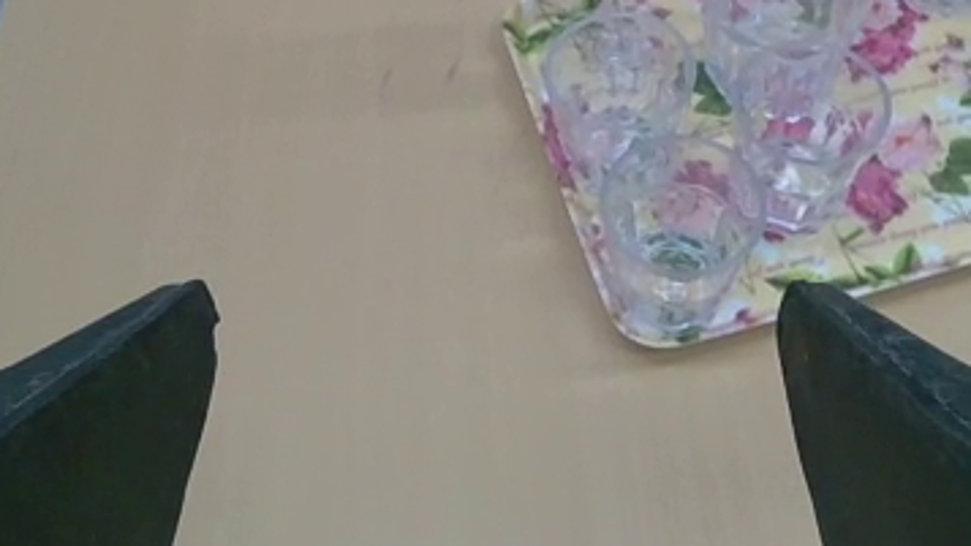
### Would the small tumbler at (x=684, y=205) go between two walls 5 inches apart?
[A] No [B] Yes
B

